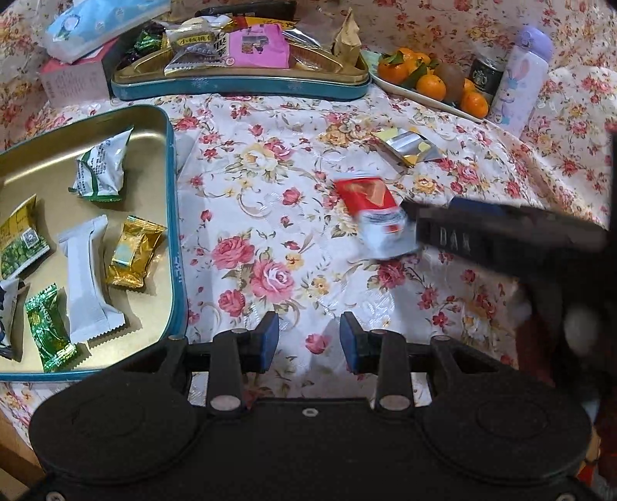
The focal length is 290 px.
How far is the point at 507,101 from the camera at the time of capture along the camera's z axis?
30.7cm

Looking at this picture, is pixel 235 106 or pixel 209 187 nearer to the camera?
pixel 209 187

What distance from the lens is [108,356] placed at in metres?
0.133

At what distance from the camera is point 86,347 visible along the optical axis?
0.130 metres

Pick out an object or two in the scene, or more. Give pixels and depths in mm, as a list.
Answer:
- lilac bottle (519, 83): 277 mm

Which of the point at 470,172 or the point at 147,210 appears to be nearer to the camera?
the point at 147,210

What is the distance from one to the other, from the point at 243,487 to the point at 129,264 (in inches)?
5.95

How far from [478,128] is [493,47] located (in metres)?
0.176

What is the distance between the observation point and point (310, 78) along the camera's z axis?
26.1 centimetres

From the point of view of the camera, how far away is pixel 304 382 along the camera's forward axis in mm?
153

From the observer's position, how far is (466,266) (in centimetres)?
21.2

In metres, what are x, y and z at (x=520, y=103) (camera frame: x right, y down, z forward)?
(0.304, -0.215, 0.295)

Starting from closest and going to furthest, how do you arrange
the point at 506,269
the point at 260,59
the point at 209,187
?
the point at 506,269 → the point at 209,187 → the point at 260,59

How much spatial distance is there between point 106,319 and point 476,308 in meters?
0.256

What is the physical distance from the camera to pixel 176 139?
222 millimetres

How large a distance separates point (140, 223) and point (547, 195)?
453 millimetres

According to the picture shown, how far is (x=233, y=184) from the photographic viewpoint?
0.209 meters

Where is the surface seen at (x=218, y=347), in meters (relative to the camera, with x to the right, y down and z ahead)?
(-0.030, 0.030, 0.084)
